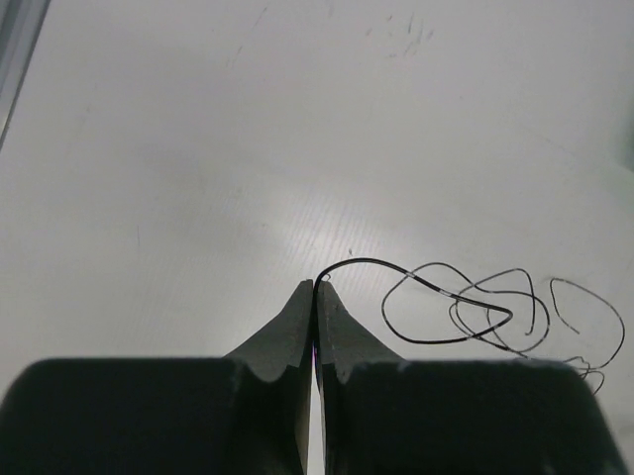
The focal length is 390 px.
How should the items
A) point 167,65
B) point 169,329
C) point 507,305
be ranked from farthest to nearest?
1. point 507,305
2. point 169,329
3. point 167,65

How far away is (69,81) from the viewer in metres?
0.313

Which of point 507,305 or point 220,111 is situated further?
point 507,305

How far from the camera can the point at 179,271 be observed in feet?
1.137

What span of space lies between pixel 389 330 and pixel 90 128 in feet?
1.043

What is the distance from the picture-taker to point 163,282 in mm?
346

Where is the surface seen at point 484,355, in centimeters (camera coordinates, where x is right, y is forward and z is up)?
(18.9, 40.6, -11.6)

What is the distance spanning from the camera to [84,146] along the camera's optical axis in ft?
1.055

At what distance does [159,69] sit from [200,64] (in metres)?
0.033

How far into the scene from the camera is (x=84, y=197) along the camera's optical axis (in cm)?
32.7

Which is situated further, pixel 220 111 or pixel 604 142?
pixel 604 142

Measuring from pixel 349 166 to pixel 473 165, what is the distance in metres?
0.122

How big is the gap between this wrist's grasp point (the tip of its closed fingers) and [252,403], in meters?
0.110

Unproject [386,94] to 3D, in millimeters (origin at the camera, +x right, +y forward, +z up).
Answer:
(73, 347, 134)

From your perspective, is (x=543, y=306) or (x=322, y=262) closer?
(x=322, y=262)

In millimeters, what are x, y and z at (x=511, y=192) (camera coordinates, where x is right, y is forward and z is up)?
(203, 380, 51)

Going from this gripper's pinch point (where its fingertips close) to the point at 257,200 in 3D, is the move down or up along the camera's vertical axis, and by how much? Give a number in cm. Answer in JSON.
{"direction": "up", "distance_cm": 5.6}

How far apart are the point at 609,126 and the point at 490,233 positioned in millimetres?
156

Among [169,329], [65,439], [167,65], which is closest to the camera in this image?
[65,439]

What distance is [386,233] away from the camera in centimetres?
36.7

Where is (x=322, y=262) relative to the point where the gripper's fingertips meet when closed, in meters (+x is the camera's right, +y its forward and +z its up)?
(0.017, 0.213, 0.000)

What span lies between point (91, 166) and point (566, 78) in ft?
1.414

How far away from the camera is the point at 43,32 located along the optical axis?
0.307 meters

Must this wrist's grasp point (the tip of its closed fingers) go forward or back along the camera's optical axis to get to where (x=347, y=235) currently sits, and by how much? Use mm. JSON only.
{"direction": "forward", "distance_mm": 213}

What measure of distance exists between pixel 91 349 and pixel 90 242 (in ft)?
0.313

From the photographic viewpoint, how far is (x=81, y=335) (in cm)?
34.5

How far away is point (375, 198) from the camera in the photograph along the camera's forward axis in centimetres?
36.1
